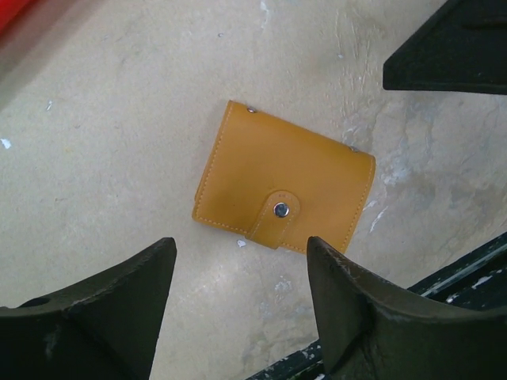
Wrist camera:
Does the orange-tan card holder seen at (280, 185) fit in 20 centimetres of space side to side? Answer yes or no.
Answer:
Yes.
